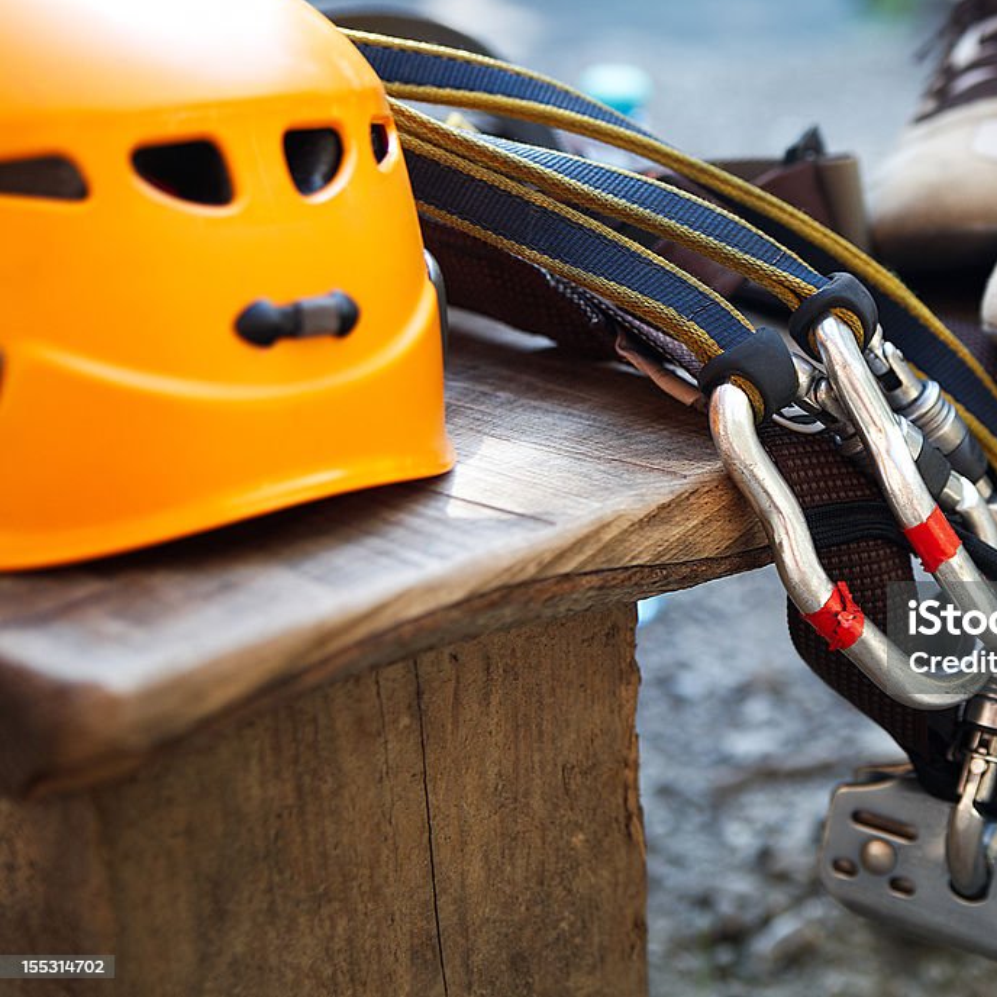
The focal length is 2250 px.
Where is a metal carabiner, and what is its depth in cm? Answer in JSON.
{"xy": [812, 573], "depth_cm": 62.5}
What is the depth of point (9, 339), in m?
0.56
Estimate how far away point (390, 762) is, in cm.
65.0
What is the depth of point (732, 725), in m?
1.14
